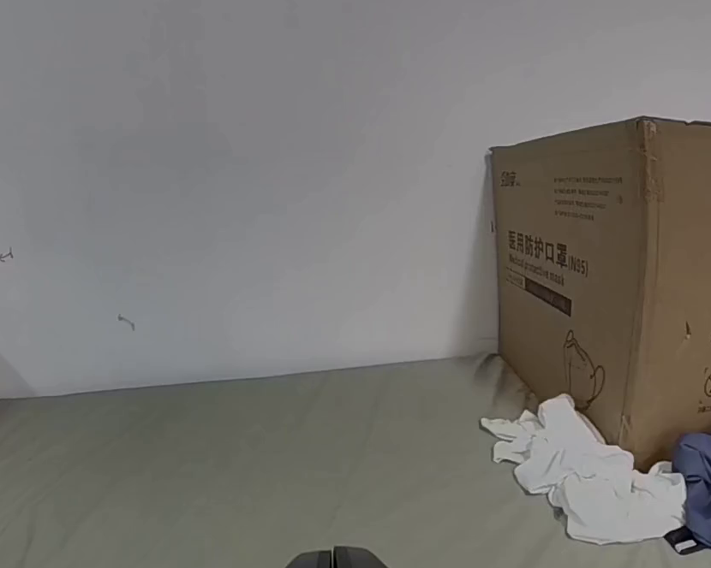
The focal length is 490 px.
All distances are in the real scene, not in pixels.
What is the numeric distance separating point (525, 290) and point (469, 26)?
2.057 ft

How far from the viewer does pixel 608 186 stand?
59.6 centimetres

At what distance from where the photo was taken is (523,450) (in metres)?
0.68

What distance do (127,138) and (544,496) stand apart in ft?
3.66

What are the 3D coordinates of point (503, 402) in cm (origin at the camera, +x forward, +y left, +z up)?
(88.3, -28.4, -22.2)

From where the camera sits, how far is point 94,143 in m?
1.04

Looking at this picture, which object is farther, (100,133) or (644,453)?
(100,133)

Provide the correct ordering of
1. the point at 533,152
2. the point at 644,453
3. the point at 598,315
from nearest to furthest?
the point at 644,453, the point at 598,315, the point at 533,152

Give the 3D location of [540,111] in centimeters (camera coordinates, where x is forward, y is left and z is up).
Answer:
(107.5, -44.0, 42.0)

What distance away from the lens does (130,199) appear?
3.519ft

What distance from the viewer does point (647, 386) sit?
557 millimetres

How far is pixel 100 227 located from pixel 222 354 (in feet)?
1.44

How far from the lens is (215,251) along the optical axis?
110.6 centimetres

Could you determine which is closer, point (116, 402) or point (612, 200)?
point (612, 200)

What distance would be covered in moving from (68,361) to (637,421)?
4.183 feet

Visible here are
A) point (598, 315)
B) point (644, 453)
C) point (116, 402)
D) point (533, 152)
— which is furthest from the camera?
point (116, 402)

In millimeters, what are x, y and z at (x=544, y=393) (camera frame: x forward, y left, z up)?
(870, -363, -203)

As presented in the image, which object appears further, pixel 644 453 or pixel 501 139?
pixel 501 139

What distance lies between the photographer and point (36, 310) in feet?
3.63

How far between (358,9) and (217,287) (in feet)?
2.39

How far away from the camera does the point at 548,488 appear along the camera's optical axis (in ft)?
1.91

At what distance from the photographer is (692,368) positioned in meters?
0.55

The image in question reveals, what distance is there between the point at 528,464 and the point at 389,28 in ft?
3.09
